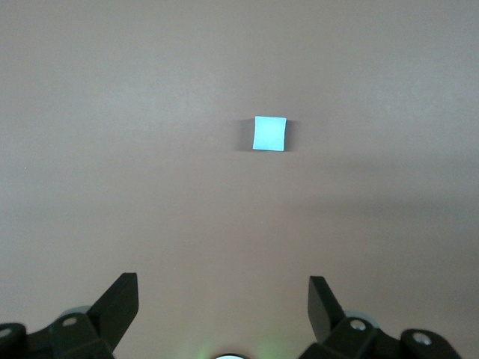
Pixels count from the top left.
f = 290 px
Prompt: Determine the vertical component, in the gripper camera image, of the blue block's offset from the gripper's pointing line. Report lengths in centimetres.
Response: Up: 12.9 cm

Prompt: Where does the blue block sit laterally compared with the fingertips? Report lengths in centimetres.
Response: Right: 6.3 cm

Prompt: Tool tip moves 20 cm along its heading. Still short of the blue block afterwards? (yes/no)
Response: Yes

